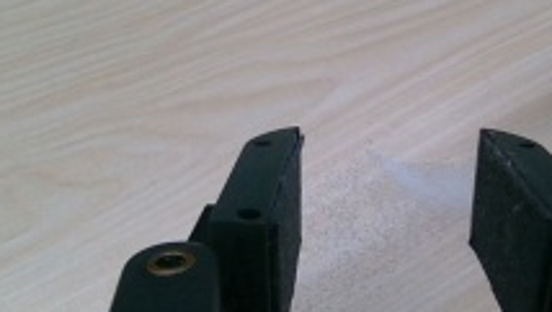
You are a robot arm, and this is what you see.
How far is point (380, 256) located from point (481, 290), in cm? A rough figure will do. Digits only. 4
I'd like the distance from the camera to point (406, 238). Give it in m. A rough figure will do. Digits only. 0.19
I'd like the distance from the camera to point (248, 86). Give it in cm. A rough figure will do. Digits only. 24
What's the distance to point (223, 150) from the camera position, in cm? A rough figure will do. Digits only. 22
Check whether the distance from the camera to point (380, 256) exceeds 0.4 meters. No
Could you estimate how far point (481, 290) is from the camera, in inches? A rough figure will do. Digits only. 7
